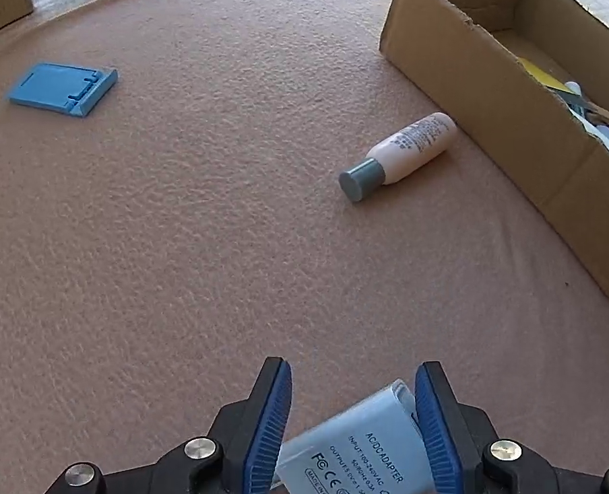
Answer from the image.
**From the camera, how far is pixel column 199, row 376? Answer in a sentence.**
The depth of pixel column 199, row 376 is 15cm.

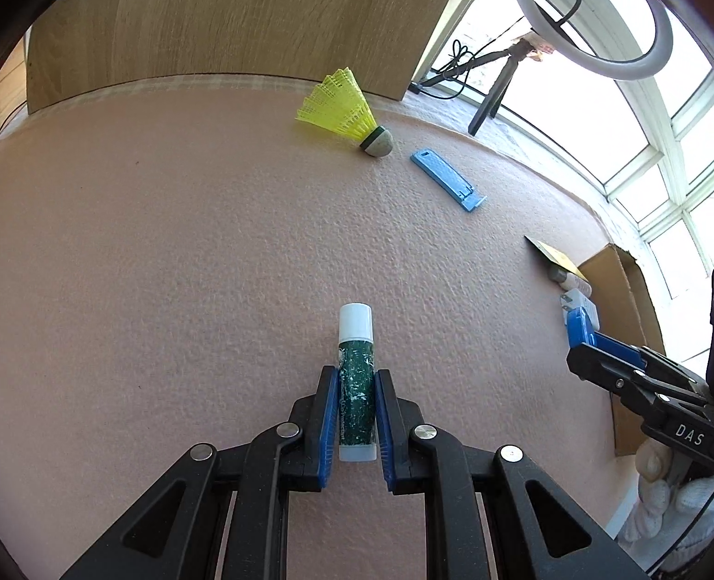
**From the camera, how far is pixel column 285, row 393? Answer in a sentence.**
The depth of pixel column 285, row 393 is 12cm.

